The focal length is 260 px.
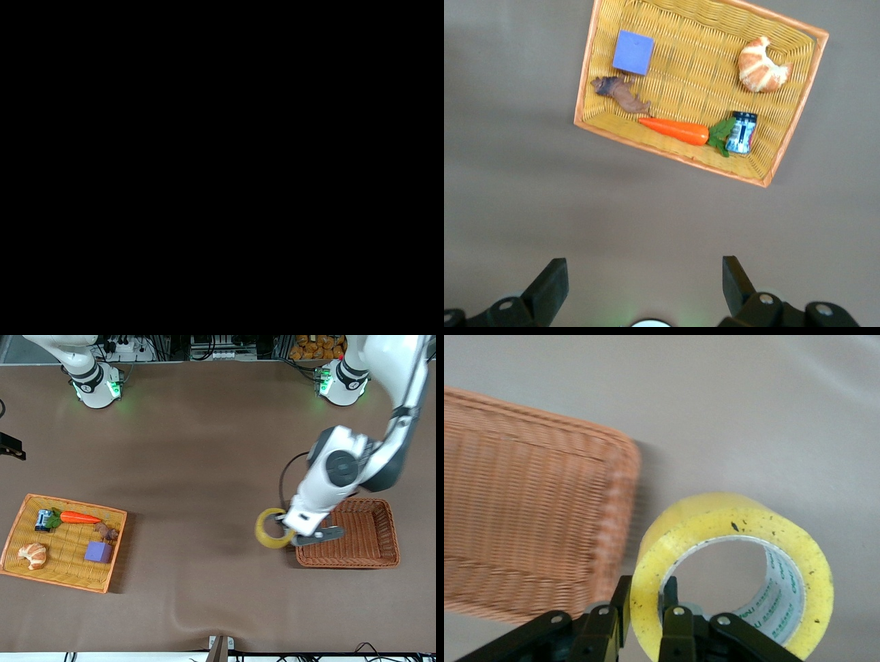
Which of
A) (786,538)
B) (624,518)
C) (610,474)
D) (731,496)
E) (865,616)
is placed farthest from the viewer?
(865,616)

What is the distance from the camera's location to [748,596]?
379 mm

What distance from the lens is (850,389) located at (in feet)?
1.148

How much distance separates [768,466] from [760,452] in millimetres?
22

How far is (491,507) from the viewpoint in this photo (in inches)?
13.42

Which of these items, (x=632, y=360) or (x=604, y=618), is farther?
(x=632, y=360)

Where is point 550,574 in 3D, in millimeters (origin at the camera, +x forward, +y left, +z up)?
(357, 155, -100)

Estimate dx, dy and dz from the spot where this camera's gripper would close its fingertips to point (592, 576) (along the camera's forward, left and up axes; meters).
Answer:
(0.176, 0.083, -0.035)

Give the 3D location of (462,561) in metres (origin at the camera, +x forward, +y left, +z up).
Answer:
(0.348, 0.268, -0.080)

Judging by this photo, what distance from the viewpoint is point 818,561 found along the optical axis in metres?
0.130

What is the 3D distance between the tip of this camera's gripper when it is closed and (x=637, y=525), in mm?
195

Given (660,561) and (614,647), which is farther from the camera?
(660,561)

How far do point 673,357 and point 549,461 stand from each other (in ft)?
0.675

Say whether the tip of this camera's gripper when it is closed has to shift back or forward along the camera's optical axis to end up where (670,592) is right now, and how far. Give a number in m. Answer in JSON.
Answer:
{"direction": "back", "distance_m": 0.024}

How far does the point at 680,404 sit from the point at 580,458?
0.146m

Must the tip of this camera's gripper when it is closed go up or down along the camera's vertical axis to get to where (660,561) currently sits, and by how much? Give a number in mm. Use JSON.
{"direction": "up", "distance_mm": 32}

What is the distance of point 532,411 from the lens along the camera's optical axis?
0.271m

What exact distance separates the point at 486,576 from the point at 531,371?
26.8 centimetres

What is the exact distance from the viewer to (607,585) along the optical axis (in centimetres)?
29.9

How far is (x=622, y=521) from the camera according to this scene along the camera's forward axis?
293 millimetres

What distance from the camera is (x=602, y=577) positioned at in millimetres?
296

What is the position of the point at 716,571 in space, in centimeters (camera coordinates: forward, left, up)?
(37.1, -7.3, -9.9)

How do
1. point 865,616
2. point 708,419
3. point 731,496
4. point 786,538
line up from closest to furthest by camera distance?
point 786,538 → point 731,496 → point 708,419 → point 865,616

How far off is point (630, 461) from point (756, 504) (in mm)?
173

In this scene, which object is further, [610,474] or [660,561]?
[610,474]

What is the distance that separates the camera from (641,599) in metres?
0.136

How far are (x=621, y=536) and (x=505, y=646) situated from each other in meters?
0.203
